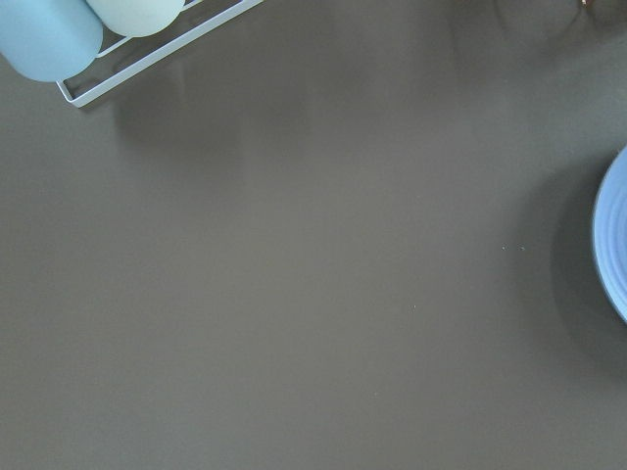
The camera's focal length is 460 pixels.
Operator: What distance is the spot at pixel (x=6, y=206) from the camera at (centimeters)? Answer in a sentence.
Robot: The depth of the spot at pixel (x=6, y=206) is 42.5 centimeters.
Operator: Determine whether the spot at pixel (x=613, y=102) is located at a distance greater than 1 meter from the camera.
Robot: No.
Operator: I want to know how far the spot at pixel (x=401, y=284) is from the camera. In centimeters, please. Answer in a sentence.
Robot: The range from the camera to the spot at pixel (x=401, y=284) is 41.3 centimeters.
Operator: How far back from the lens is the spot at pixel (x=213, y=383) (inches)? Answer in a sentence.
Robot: The spot at pixel (x=213, y=383) sits 16.2 inches from the camera.
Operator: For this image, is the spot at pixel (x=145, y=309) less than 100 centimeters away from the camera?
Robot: Yes.
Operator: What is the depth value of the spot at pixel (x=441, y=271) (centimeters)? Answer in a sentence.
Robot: The camera sees the spot at pixel (x=441, y=271) at a depth of 41.3 centimeters.
